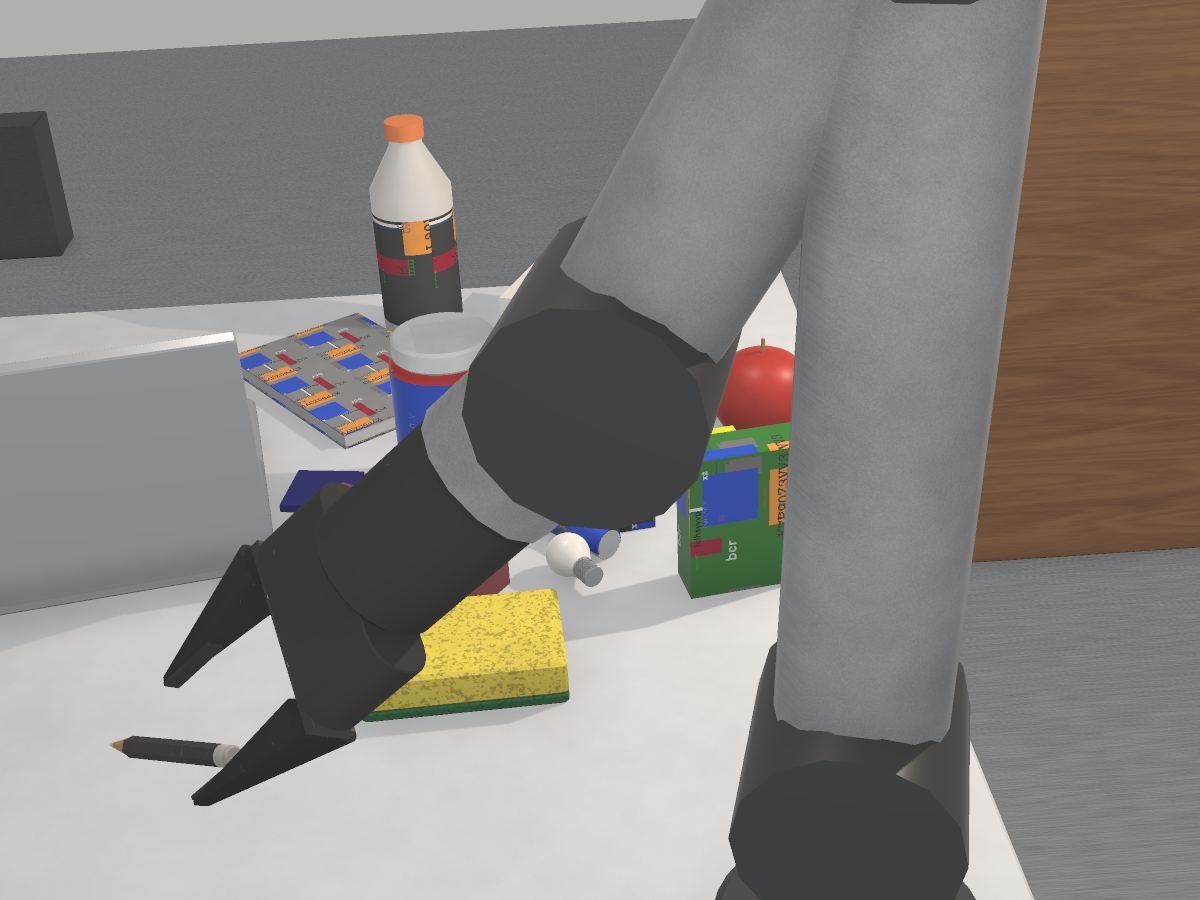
Range to the pencil located at (177,751)? Reply in plain English.
The pencil located at (177,751) sits about 695 millimetres away.
At what distance from the camera does the bottle located at (414,227) appear? Reply in plain English.
That's 1219 millimetres.
please estimate depth for the spot at (859,86)
Reply in plain English.
It's roughly 465 millimetres from the lens.
Along the camera's viewing axis, how much farther is the book located at (330,378) than the box located at (735,513)? Reply in plain English.
The gap is 277 millimetres.
Based on this photo, what's the distance between the spot at (1147,748) and the book located at (330,378)? Reply in plain English.
Approximately 1333 millimetres.
